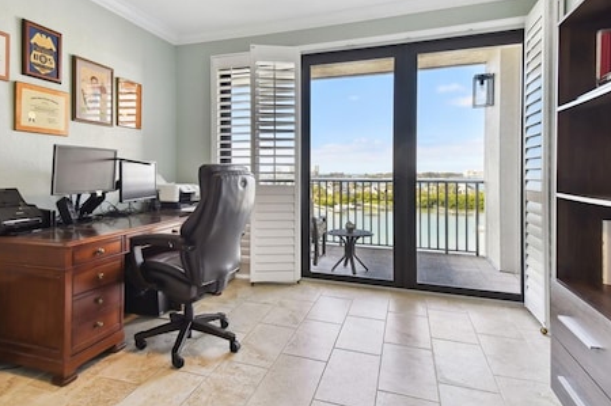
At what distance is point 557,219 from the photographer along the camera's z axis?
160cm

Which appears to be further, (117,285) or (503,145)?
(503,145)

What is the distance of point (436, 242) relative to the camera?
4.95 metres

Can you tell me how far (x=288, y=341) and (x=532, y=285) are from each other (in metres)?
1.95

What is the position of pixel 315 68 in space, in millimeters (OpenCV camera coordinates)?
(93, -1532, 3942)

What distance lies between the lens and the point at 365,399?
1.88 metres

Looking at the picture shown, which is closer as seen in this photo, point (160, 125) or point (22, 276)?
point (22, 276)

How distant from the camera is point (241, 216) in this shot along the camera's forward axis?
2.24 m

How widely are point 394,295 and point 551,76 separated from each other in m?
2.09

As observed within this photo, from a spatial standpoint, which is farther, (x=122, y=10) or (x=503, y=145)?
(x=503, y=145)

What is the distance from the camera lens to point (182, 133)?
152 inches

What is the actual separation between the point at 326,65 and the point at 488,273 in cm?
285

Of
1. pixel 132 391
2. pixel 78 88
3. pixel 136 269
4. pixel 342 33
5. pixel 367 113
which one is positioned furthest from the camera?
pixel 367 113

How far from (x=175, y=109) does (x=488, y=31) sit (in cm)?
313

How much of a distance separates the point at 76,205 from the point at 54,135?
0.55m

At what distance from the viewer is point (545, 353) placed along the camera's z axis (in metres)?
2.45

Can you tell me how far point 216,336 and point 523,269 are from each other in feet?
8.44

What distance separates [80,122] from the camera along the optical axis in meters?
2.62

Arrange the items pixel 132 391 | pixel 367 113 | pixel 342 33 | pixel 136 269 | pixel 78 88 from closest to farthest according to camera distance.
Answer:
pixel 132 391
pixel 136 269
pixel 78 88
pixel 342 33
pixel 367 113

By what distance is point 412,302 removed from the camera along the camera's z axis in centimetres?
326

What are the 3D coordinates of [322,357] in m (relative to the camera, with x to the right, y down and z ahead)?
(0.08, 0.93, 2.26)

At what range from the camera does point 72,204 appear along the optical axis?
2364 millimetres

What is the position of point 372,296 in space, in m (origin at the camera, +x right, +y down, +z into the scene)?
(0.57, 0.82, 3.35)
